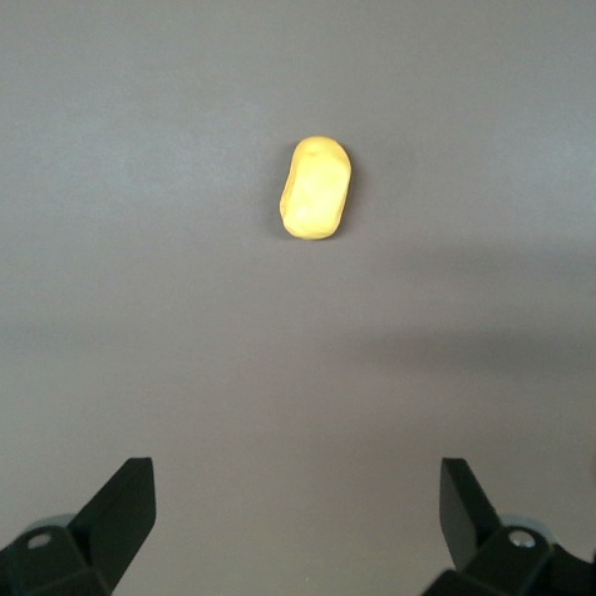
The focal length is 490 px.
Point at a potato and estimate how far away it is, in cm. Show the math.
Pixel: (315, 188)
Opposite edges: (304, 239), (328, 137)
Apparent size = sqrt((328 - 304)^2 + (239 - 137)^2) = 105 px
Real size: about 9.2 cm
Distance from the camera = focal length * real size / apparent size = 490 * 9.2 / 105 = 42.9 cm
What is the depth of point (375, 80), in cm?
45.1
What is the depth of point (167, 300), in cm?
49.0
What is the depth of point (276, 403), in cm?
51.0
